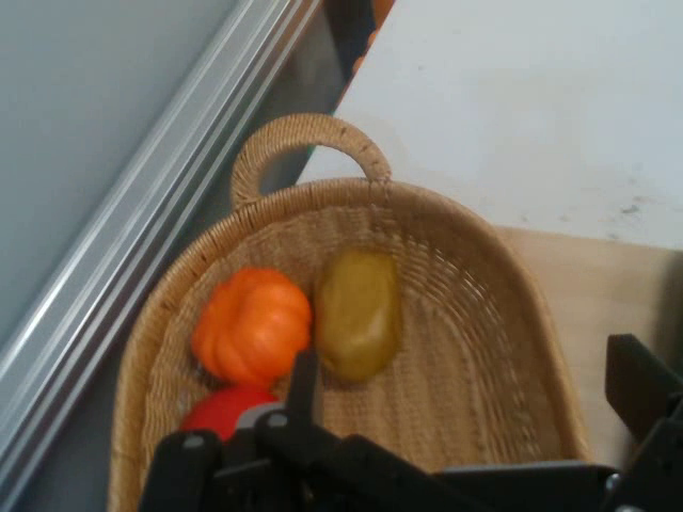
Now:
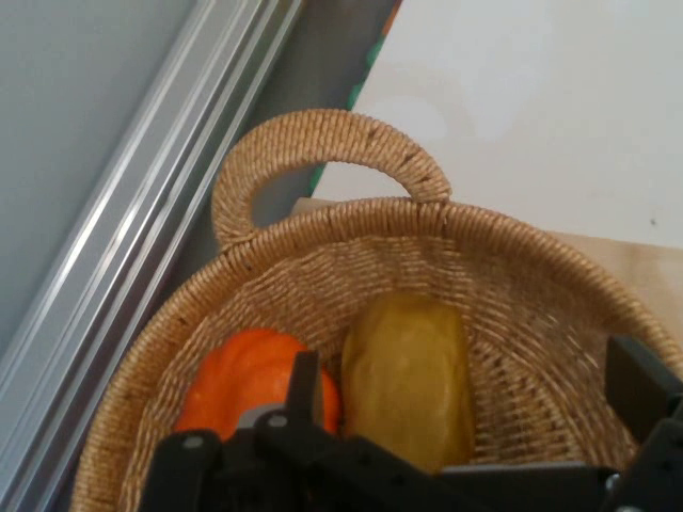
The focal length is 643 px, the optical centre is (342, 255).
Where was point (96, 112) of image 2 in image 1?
[114, 136]
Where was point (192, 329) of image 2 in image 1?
[207, 266]
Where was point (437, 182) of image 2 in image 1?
[382, 165]
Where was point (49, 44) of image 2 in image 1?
[89, 78]
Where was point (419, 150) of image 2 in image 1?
[372, 143]
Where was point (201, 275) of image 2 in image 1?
[219, 225]
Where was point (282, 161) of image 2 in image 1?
[286, 143]
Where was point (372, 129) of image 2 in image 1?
[344, 127]
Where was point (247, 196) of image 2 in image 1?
[259, 167]
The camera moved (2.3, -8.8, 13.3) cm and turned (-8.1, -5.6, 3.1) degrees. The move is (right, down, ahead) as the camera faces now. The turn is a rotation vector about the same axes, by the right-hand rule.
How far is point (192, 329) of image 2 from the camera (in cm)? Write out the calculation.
In image 1: (207, 266)
Lens distortion: small
Without the rotation = (207, 266) rotated by (8.1, 5.6, -3.1) degrees = (269, 181)
Disparity in y = 181 − 329 = -148 px
Pixels from centre = 181 − 255 = -74 px
Depth = (focal length × move down − pixels from centre × move ahead) / disparity = (643 × (-8.8) − (-74) × 13.3) / (-148) = (-5658.4 − (-984.2)) / (-148) = -4674.2 / (-148) = 31.6 cm
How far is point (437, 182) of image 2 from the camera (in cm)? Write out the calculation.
In image 1: (382, 165)
Lens distortion: small
Without the rotation = (382, 165) rotated by (8.1, 5.6, -3.1) degrees = (440, 64)
Disparity in y = 64 − 182 = -118 px
Pixels from centre = 64 − 255 = -191 px
Depth = (focal length × move down − pixels from centre × move ahead) / disparity = (643 × (-8.8) − (-191) × 13.3) / (-118) = (-5658.4 − (-2540.3)) / (-118) = -3118.1 / (-118) = 26.4 cm
